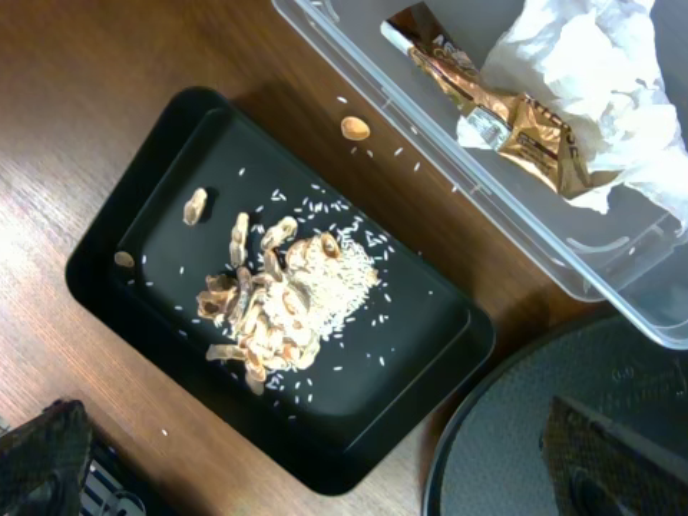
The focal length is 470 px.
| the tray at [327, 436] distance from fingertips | 0.307 meters |
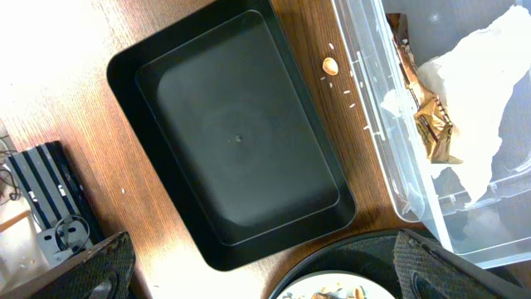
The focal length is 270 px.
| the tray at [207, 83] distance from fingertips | 0.255 meters |
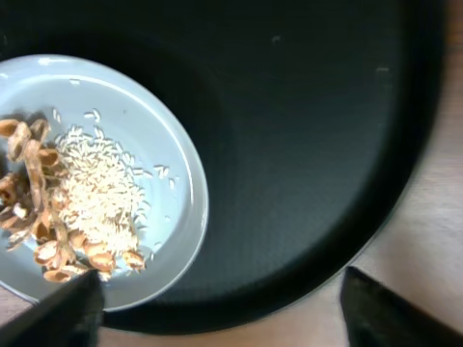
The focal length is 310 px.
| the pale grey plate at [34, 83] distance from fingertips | 0.187 meters |
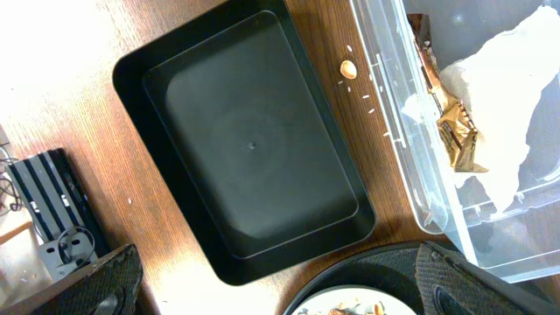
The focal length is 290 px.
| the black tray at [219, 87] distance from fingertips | 0.254 meters |
